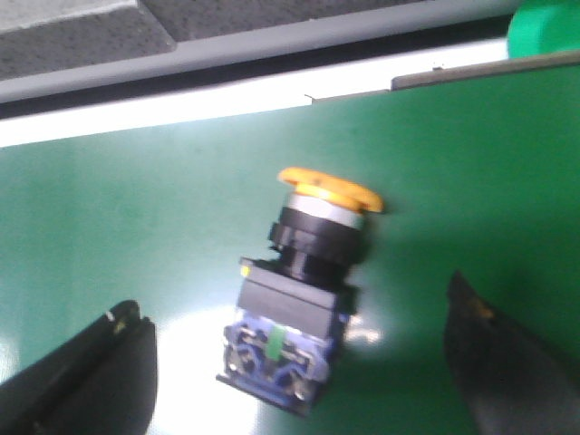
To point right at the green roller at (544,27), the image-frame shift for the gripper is up.
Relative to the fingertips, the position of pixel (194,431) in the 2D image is lower.
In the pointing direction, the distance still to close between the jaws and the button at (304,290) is 22 mm.
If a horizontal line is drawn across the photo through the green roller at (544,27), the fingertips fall below it.
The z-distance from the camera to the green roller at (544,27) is 206 mm.
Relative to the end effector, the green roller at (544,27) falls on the right.
